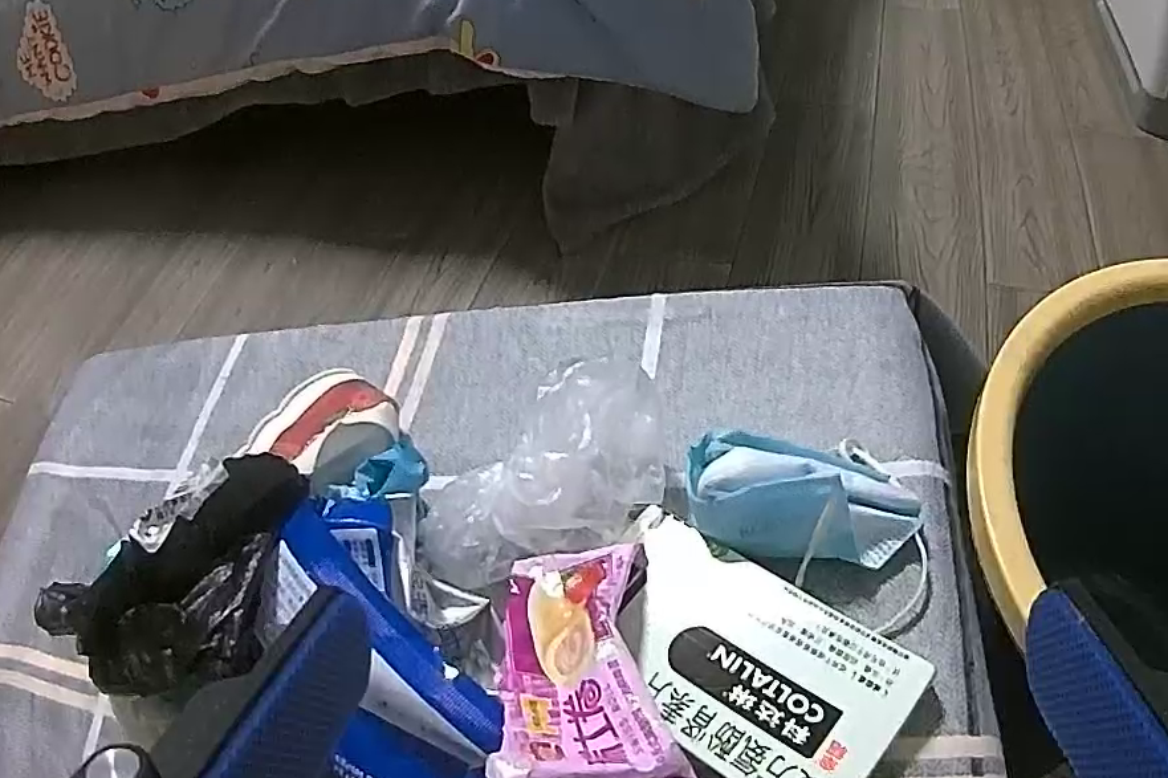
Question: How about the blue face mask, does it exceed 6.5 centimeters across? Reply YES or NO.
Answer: NO

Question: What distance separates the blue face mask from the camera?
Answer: about 28.5 centimeters

